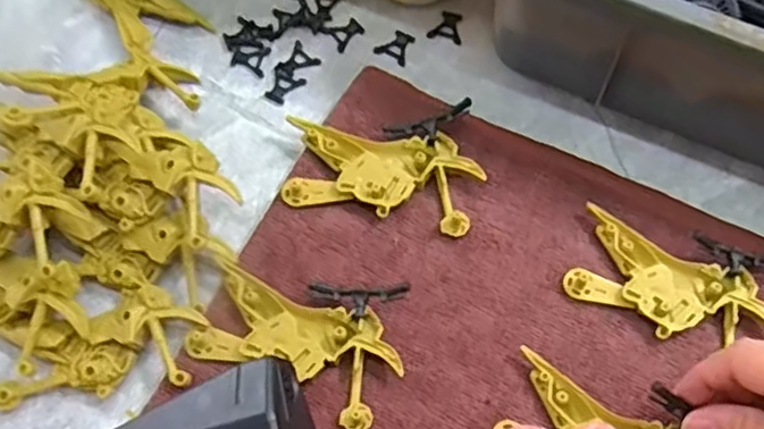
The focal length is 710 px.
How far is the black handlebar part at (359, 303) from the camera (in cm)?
34.4
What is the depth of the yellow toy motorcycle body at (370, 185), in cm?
37.9
